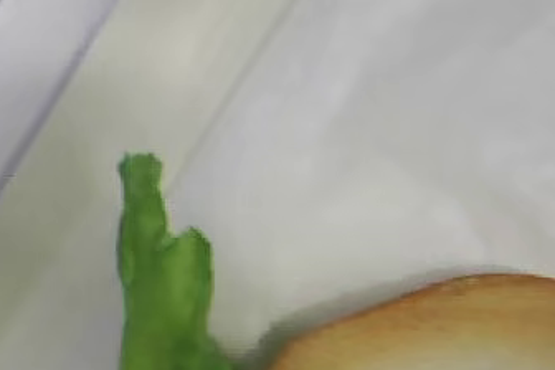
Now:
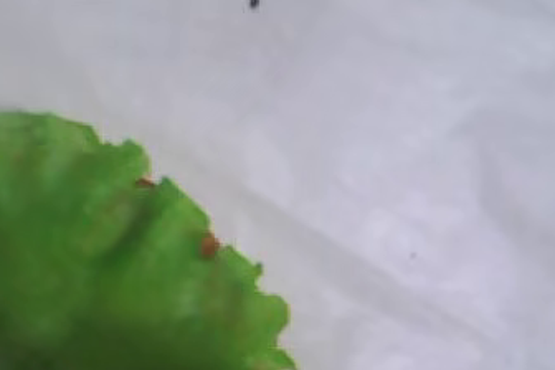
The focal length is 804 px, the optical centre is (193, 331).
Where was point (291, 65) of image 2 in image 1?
out of view
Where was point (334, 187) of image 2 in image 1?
out of view
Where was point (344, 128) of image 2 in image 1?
out of view
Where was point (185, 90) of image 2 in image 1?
out of view
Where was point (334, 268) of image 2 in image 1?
out of view
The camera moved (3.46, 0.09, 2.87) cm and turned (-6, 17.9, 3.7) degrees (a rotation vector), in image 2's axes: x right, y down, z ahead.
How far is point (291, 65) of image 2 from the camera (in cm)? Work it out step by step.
Same point in image 1: out of view, so can't triangulate
Estimated depth: about 15.2 cm
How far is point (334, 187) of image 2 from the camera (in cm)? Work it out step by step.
Same point in image 1: out of view, so can't triangulate
Estimated depth: about 15.4 cm
